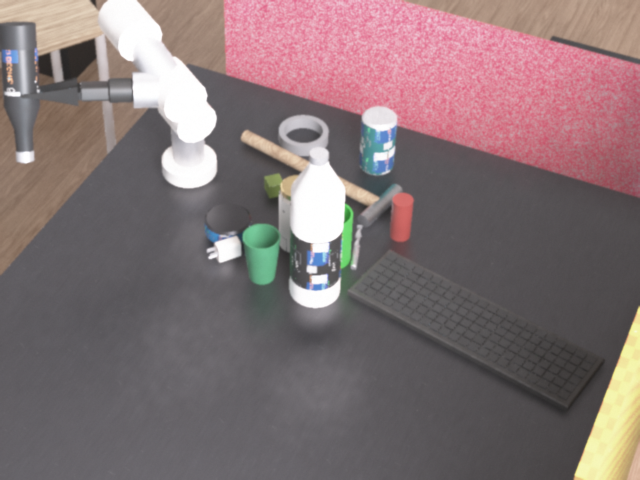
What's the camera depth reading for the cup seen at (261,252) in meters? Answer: Somewhere near 2.30 meters.
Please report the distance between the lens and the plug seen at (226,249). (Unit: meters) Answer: Estimated at 2.38 meters.
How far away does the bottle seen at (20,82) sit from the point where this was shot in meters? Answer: The camera is 2.22 meters from the bottle seen at (20,82).
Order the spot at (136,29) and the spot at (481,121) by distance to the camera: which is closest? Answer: the spot at (136,29)
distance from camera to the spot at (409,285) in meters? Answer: Roughly 2.35 meters from the viewpoint.
